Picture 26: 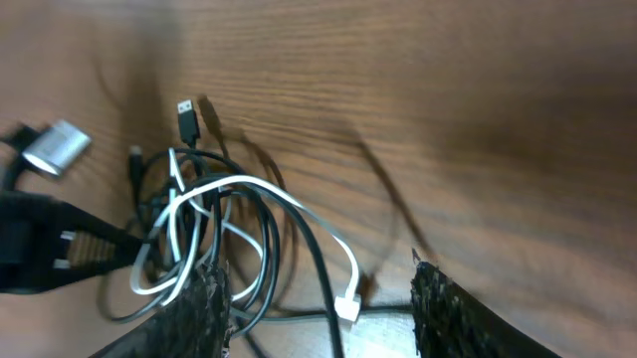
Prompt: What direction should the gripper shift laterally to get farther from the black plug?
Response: Right.

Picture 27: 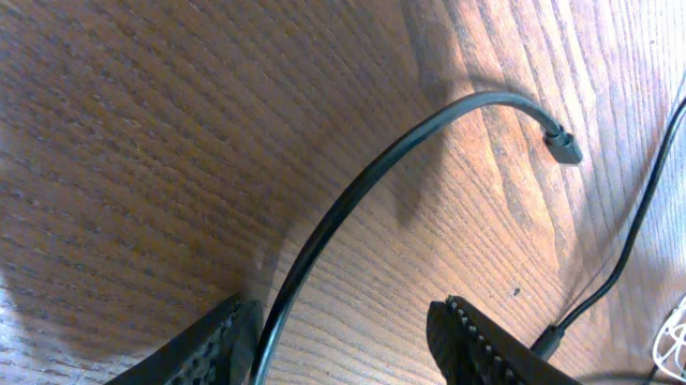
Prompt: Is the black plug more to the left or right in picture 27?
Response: Right.

